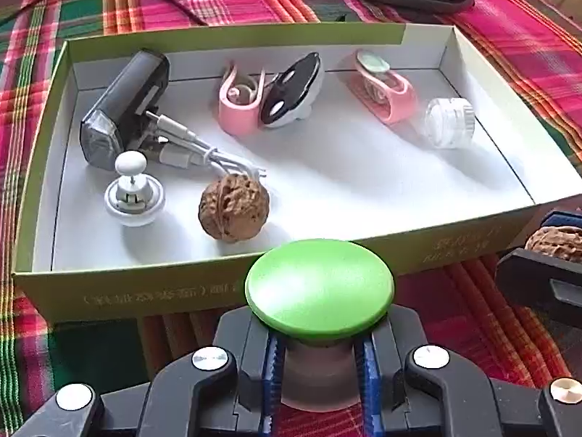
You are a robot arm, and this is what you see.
(1) Jaw opening for the walnut, in m?
Solution: 0.028
(2) Does the green-capped knob or the small white stand sit farther from the camera?
Solution: small white stand
(3) Compare the depth of the walnut and the open box; which is closer to the camera?
Solution: open box
